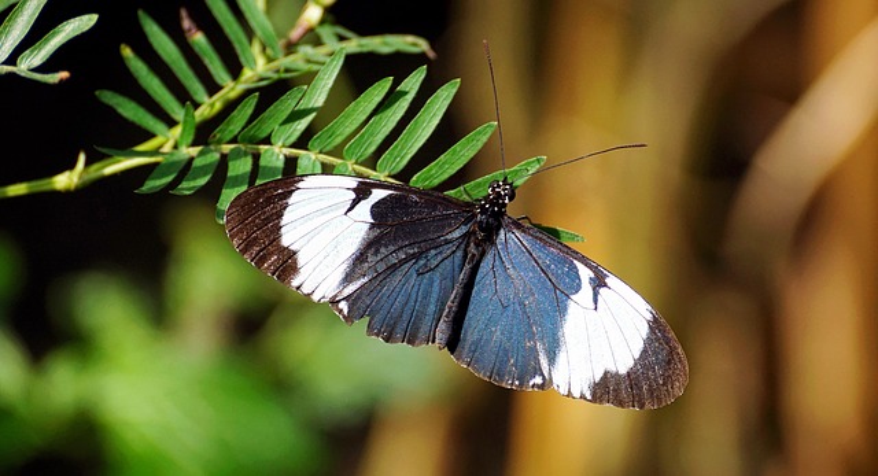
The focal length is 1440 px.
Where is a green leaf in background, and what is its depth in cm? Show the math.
Pixel: (417, 131)
Opposite edges: (383, 173), (458, 80)
Size in the image = √((458 - 383)² + (173 - 80)²) = 119 px
Real size ≈ 1.8 cm
Distance = focal length · real size / size in the image = 1440 · 1.8 / 119 = 21.8 cm
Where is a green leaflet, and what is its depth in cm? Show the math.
Pixel: (489, 179)
Opposite edges: (449, 195), (545, 161)
Size in the image = √((545 - 449)² + (195 - 161)²) = 102 px
Real size ≈ 1.5 cm
Distance = focal length · real size / size in the image = 1440 · 1.5 / 102 = 21.2 cm
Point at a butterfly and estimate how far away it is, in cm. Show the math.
Pixel: (460, 286)
Opposite edges: (238, 199), (686, 372)
Size in the image = √((686 - 238)² + (372 - 199)²) = 480 px
Real size ≈ 7.9 cm
Distance = focal length · real size / size in the image = 1440 · 7.9 / 480 = 23.7 cm
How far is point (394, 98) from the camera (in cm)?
21.2
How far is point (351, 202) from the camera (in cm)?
23.5
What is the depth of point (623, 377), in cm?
22.7
